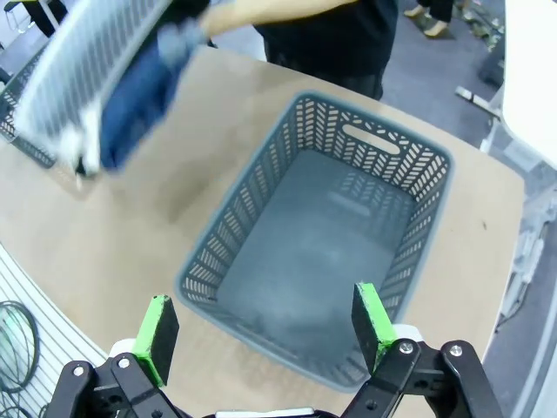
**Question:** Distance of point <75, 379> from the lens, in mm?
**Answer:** 75 mm.

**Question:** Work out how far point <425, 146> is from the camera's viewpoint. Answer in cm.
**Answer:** 36.4 cm.

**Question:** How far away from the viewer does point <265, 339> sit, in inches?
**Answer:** 14.7 in.

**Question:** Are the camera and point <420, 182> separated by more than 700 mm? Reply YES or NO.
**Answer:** NO.

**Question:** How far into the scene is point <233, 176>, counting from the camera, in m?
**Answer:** 0.495 m.

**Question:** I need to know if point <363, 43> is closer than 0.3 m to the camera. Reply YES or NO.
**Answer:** NO.

